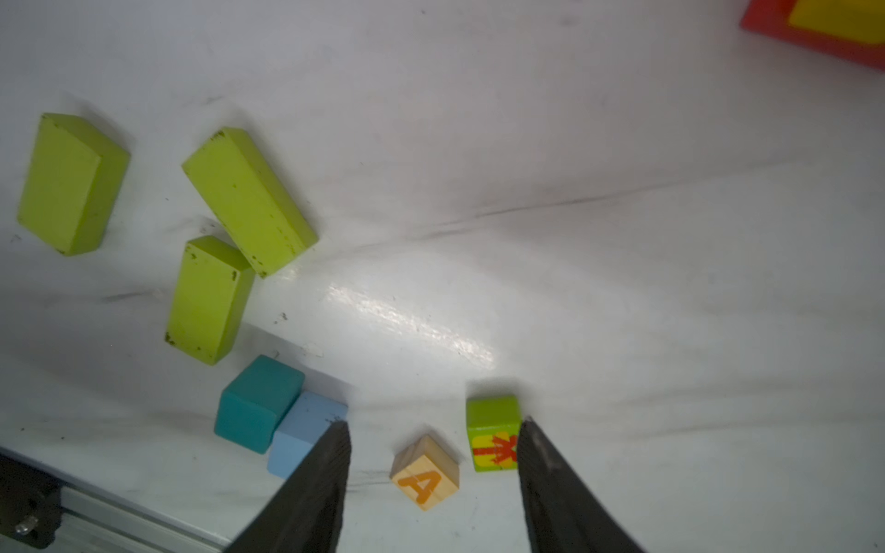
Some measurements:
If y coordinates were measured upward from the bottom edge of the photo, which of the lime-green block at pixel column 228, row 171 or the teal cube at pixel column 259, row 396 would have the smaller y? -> The teal cube
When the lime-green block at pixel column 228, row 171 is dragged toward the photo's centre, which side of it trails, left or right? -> Left
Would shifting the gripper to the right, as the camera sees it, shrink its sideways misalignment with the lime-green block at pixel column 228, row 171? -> No
